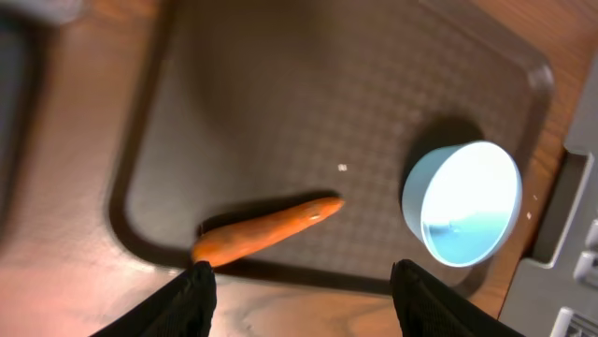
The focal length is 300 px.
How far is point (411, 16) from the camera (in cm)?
27.9
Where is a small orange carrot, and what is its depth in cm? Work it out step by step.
Pixel: (235, 240)
Endpoints: (193, 256), (342, 200)
Apparent size = sqrt((342 - 193)^2 + (256 - 200)^2) = 159 px
Physical size ≈ 13.3 cm
Depth = focal length * physical size / apparent size = 300 * 13.3 / 159 = 25.1 cm
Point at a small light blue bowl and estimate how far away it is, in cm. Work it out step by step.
Pixel: (462, 191)
Endpoints: (418, 239), (511, 159)
Apparent size = sqrt((511 - 418)^2 + (239 - 159)^2) = 123 px
Physical size ≈ 12.1 cm
Depth = focal length * physical size / apparent size = 300 * 12.1 / 123 = 29.5 cm
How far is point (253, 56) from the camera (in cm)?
23.7
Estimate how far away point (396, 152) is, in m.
0.30
